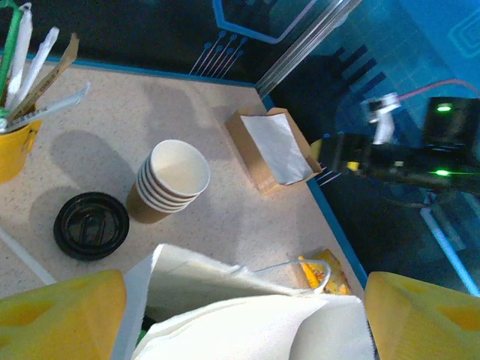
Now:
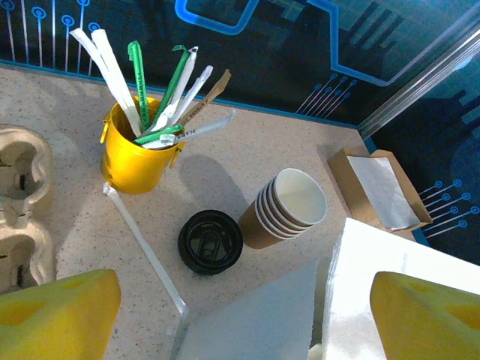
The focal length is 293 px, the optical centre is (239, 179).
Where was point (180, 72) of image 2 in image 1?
[14, 38]
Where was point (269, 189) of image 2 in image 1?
[147, 165]
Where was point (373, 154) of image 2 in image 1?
[269, 112]
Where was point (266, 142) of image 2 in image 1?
[156, 108]
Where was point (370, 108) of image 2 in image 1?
[264, 66]
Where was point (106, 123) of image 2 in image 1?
out of view
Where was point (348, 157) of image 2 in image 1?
[242, 118]
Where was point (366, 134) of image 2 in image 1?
[264, 92]
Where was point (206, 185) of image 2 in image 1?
[86, 164]
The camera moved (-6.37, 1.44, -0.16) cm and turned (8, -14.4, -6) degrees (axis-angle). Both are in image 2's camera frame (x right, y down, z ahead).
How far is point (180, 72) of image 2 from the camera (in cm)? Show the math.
Same point in image 1: (14, 38)
Lens distortion: small
With the camera's turn undone = (14, 38) rotated by (-8, 14.4, 6) degrees = (132, 85)
Shift in x = 132 − 180 = -48 px
Pixels from centre = 132 − 239 = -107 px
Depth = (focal length × move right − pixels from centre × move ahead) ÷ shift = (293 × (-6.37) − (-107) × (-0.16)) ÷ (-48) = (-1866.41 − 17.12) ÷ (-48) = -1883.53 ÷ (-48) = 39.2 cm
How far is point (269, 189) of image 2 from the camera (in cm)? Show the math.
Same point in image 1: (147, 165)
Lens distortion: small
With the camera's turn undone = (147, 165) rotated by (-8, 14.4, 6) degrees = (223, 200)
Shift in x = 223 − 269 = -46 px
Pixels from centre = 223 − 239 = -16 px
Depth = (focal length × move right − pixels from centre × move ahead) ÷ shift = (293 × (-6.37) − (-16) × (-0.16)) ÷ (-46) = (-1866.41 − 2.56) ÷ (-46) = -1868.97 ÷ (-46) = 40.6 cm
